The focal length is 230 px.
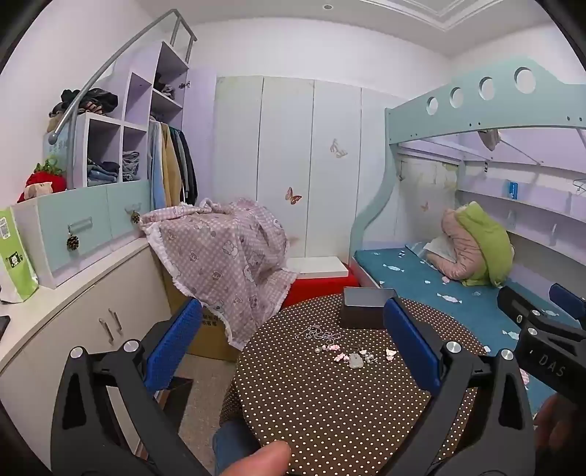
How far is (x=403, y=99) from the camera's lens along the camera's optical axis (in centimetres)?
155.6

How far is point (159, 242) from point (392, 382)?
1075 millimetres

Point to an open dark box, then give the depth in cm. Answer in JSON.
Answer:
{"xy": [368, 307], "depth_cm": 47.9}

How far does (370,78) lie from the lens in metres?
1.491

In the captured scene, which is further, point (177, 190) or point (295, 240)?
point (295, 240)

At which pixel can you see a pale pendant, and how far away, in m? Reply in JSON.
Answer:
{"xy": [355, 361], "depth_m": 0.387}

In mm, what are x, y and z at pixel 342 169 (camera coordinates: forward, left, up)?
(1691, -391, 521)

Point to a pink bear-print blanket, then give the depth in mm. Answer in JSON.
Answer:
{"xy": [219, 248], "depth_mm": 972}

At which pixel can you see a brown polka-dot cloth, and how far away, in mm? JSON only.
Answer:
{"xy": [329, 402], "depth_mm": 297}

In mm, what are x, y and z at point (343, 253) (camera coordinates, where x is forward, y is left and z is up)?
(1876, -424, -151)

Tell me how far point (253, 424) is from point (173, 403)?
965mm

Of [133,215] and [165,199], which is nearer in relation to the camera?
[133,215]

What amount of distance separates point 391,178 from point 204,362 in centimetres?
193.3

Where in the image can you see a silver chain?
(318, 332)

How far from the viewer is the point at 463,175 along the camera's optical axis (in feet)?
5.629

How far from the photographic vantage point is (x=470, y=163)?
63.82 inches

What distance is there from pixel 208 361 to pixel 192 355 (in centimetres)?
12.5

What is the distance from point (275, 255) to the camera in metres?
1.468

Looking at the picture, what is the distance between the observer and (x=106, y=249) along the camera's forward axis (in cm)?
69.4

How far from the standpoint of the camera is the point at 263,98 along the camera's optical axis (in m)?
1.485

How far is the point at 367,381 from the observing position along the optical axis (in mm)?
338

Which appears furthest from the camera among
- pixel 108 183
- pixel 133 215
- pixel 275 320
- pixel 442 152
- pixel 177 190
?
pixel 442 152
